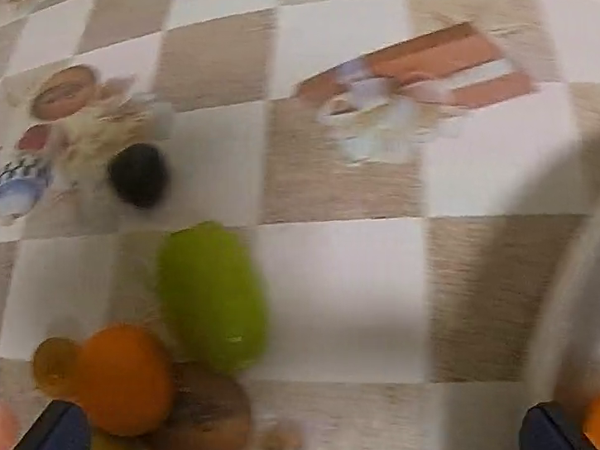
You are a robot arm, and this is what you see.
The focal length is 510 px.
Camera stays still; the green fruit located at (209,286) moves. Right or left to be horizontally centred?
Right

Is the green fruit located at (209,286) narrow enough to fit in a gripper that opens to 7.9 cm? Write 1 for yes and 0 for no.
1

